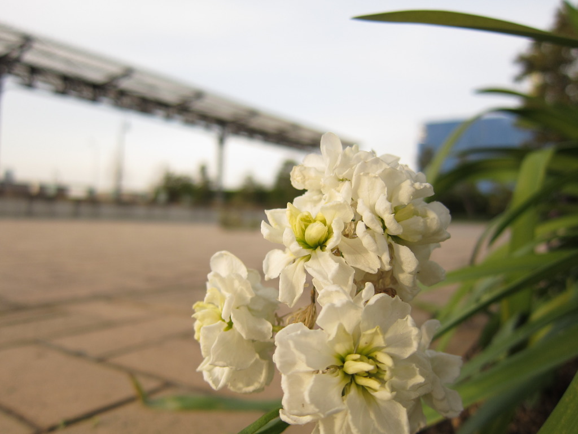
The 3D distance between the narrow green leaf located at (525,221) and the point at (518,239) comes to 11 mm.
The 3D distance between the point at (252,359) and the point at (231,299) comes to 24 mm.
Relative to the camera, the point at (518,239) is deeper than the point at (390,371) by 155 mm.
